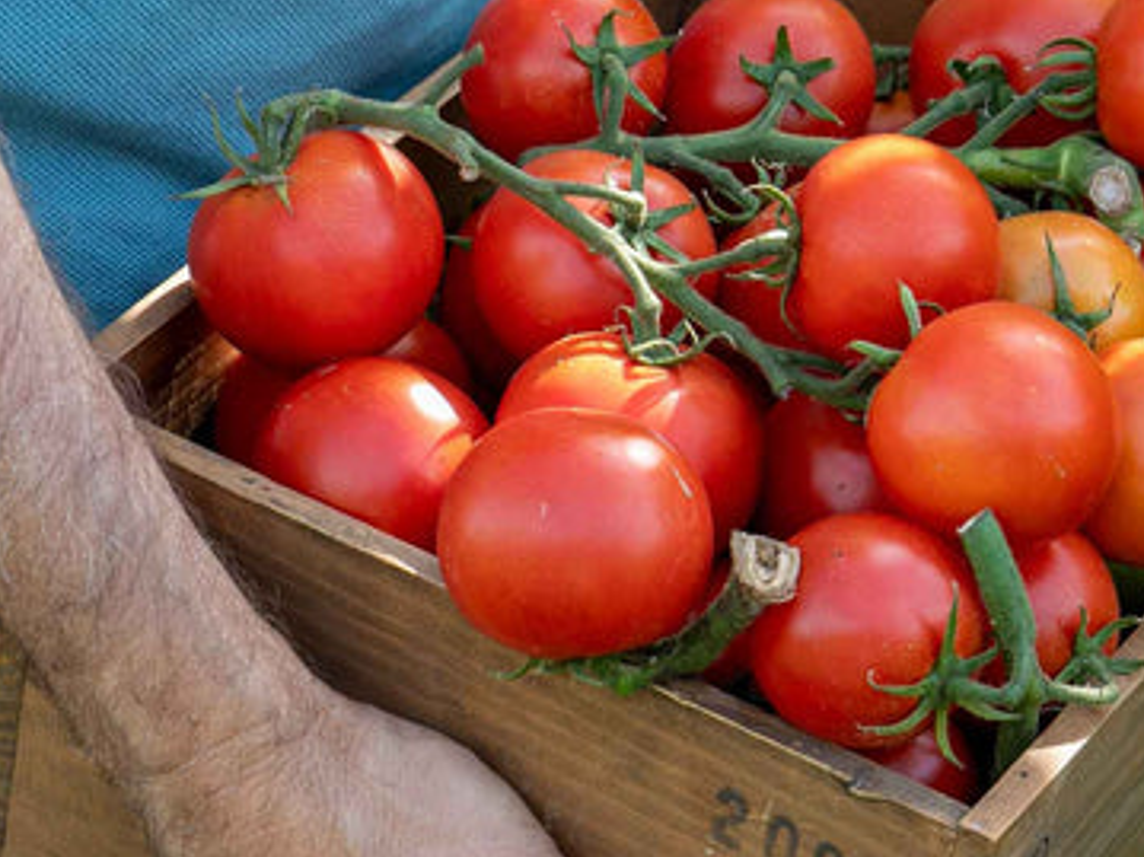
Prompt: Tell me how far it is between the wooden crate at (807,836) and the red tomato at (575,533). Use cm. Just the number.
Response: 10.4

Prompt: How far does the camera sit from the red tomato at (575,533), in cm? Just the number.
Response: 109.5

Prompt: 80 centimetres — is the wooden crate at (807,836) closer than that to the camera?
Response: no

